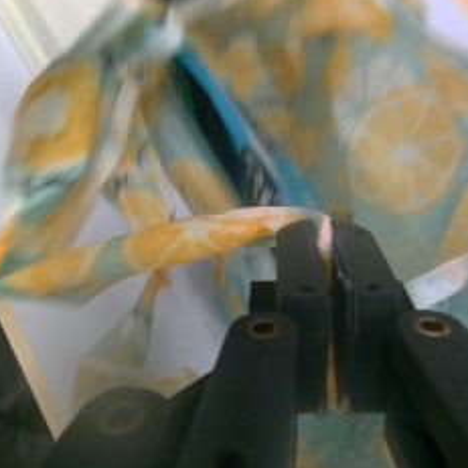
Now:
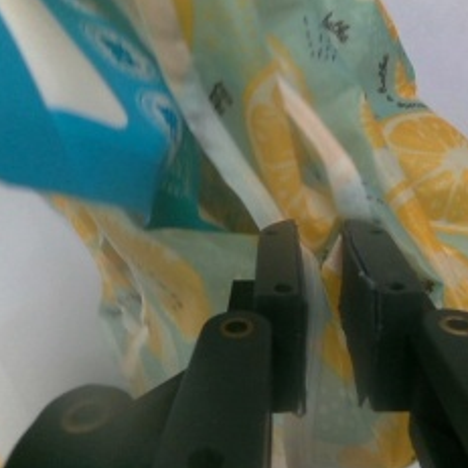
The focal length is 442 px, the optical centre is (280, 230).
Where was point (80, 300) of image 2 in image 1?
[171, 353]
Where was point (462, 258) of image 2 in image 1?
out of view
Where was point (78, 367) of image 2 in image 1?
hidden
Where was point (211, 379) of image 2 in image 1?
on the gripper
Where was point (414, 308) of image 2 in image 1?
on the gripper
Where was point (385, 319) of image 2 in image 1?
on the gripper
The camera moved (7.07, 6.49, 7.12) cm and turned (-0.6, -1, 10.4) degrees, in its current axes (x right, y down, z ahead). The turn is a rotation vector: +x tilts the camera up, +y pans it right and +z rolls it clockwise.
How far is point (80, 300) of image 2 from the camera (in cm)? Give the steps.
Same point in image 1: (171, 353)
Lens distortion: small
Without the rotation = (171, 353) rotated by (0.6, 1, -10.4) degrees = (203, 364)
Disparity in x = 203 - 80 = 123 px
Pixels from centre = 203 - 280 = -77 px
Depth = (focal length × move right - pixels from centre × move ahead) / disparity = (442 × 7.07 - (-77) × 7.12) / 123 = (3124.94 - (-548.24)) / 123 = 3673.18 / 123 = 29.9 cm
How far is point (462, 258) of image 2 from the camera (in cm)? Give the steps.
Same point in image 1: out of view, so can't triangulate
Depth ≈ 12.2 cm
